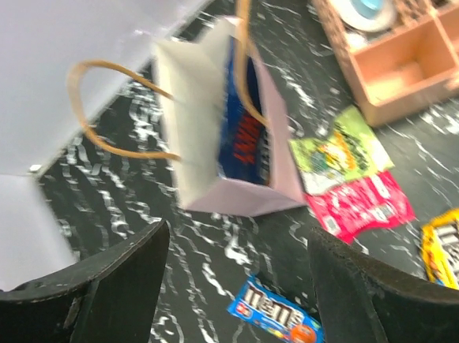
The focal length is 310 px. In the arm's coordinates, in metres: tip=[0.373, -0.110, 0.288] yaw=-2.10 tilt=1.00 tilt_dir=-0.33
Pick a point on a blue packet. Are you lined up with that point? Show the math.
Blue packet: at (262, 307)
Going straight down, the gripper lands at: (304, 225)
Gap right in the image ~ -0.051 m
Gap up in the image ~ -0.103 m
Image right, in the arm's axes = (cos(yaw), sin(yaw)) = (cos(-2.10), sin(-2.10)) = (-0.505, -0.863)
Image up, in the arm's axes = (-sin(yaw), cos(yaw)) = (0.863, -0.505)
Move = gap right * image right + gap up * image up = -0.051 * (-0.505, -0.863) + (-0.103) * (0.863, -0.505) = (-0.063, 0.096) m
Target = tip + move = (0.373, -0.110) + (-0.063, 0.096) = (0.310, -0.014) m
Length of the move = sqrt((-0.063)**2 + 0.096**2) = 0.115 m
Lined up (within 0.02 m)? 0.115 >= 0.02, so no
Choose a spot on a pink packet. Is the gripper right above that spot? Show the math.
Pink packet: at (373, 201)
Going straight down, the gripper lands at: (304, 225)
Gap right in the image ~ 0.085 m
Gap up in the image ~ 0.030 m
Image right, in the arm's axes = (cos(yaw), sin(yaw)) = (cos(-2.10), sin(-2.10)) = (-0.505, -0.863)
Image up, in the arm's axes = (-sin(yaw), cos(yaw)) = (0.863, -0.505)
Move = gap right * image right + gap up * image up = 0.085 * (-0.505, -0.863) + 0.030 * (0.863, -0.505) = (-0.017, -0.089) m
Target = tip + move = (0.373, -0.110) + (-0.017, -0.089) = (0.356, -0.199) m
Length of the move = sqrt((-0.017)**2 + (-0.089)**2) = 0.091 m
Lined up (within 0.02 m)? 0.091 >= 0.02, so no
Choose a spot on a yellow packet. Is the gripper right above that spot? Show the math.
Yellow packet: at (455, 266)
Going straight down, the gripper lands at: (304, 225)
Gap right in the image ~ 0.163 m
Gap up in the image ~ -0.043 m
Image right, in the arm's axes = (cos(yaw), sin(yaw)) = (cos(-2.10), sin(-2.10)) = (-0.505, -0.863)
Image up, in the arm's axes = (-sin(yaw), cos(yaw)) = (0.863, -0.505)
Move = gap right * image right + gap up * image up = 0.163 * (-0.505, -0.863) + (-0.043) * (0.863, -0.505) = (-0.119, -0.119) m
Target = tip + move = (0.373, -0.110) + (-0.119, -0.119) = (0.254, -0.229) m
Length of the move = sqrt((-0.119)**2 + (-0.119)**2) = 0.168 m
Lined up (within 0.02 m)? 0.168 >= 0.02, so no
